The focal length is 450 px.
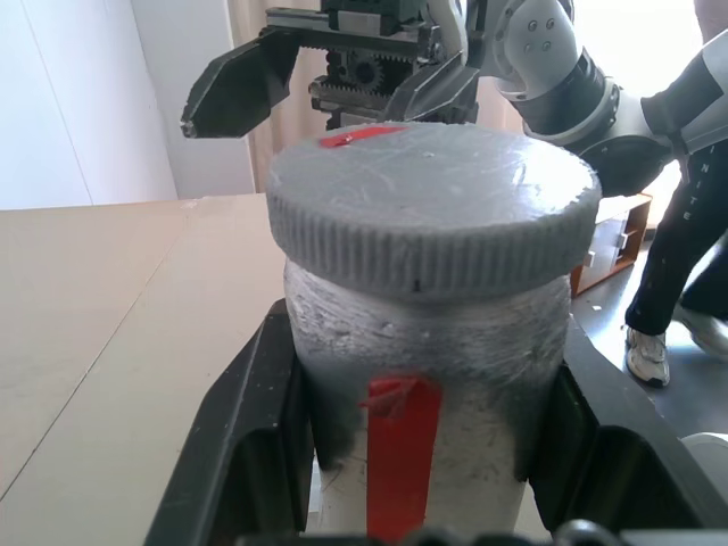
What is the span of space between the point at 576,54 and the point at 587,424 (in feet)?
0.850

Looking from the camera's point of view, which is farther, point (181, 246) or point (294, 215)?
point (181, 246)

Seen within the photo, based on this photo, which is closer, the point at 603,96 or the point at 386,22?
the point at 386,22

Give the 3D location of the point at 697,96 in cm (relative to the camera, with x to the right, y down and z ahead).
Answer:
(20.9, -11.1, 27.8)

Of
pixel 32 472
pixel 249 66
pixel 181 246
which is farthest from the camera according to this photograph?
pixel 181 246

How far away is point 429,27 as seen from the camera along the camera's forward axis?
0.161 metres

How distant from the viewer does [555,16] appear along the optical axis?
0.769 ft

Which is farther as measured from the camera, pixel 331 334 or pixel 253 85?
pixel 253 85

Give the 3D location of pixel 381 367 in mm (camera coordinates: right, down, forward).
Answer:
(2, 13, 59)

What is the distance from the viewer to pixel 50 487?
0.821ft

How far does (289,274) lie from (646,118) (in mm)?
320

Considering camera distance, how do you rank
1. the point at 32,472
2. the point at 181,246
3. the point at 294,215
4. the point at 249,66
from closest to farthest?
1. the point at 294,215
2. the point at 249,66
3. the point at 32,472
4. the point at 181,246

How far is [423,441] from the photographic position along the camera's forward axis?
63mm

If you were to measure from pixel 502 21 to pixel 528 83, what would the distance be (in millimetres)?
47

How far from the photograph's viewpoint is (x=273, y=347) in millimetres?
71

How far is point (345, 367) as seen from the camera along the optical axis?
62 millimetres

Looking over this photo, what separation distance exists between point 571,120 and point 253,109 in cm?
21.2

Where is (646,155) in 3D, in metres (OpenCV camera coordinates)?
(0.188, -0.078, 0.295)

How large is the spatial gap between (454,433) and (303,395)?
24 millimetres

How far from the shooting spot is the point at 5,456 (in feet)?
0.887

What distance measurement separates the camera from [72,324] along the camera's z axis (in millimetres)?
389

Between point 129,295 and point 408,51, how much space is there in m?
0.374

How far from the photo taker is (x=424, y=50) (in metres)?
0.162
